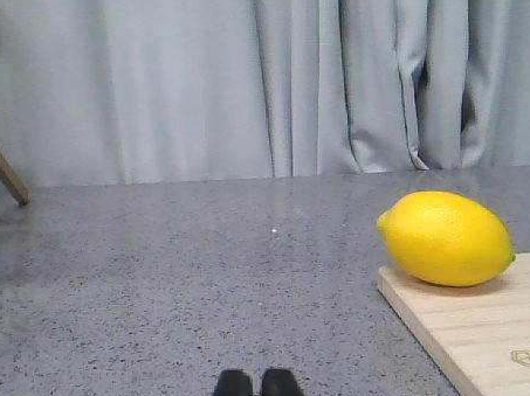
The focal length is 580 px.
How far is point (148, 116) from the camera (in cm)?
74.1
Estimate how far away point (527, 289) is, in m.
0.40
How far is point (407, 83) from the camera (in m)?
0.71
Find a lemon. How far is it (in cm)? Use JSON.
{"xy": [441, 235], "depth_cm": 37.7}
